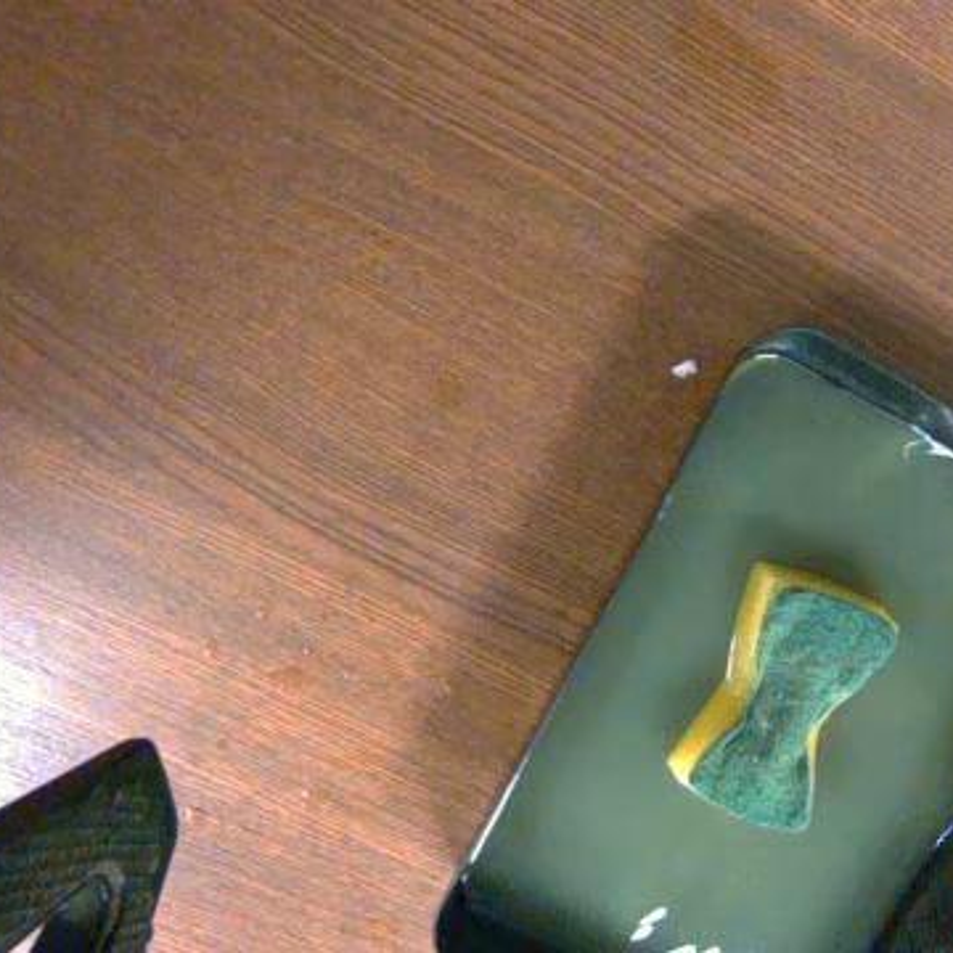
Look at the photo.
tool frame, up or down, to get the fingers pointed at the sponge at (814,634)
down

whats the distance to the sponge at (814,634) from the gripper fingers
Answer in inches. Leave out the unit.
9.6

